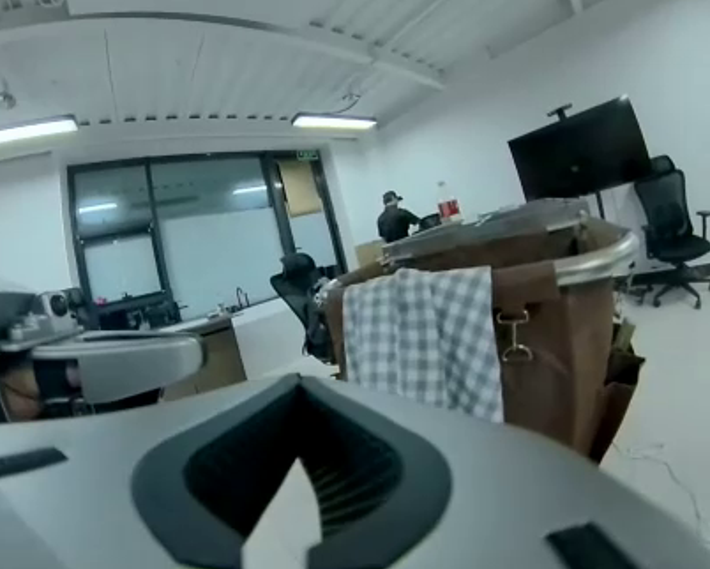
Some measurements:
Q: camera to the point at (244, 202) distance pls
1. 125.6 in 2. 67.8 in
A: 1
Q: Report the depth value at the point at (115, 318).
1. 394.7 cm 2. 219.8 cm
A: 2
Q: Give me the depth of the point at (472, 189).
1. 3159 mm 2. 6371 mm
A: 1
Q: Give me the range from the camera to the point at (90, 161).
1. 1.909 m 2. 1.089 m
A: 1
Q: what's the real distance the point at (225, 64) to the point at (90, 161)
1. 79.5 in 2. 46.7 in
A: 1
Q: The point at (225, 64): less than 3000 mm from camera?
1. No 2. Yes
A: 2
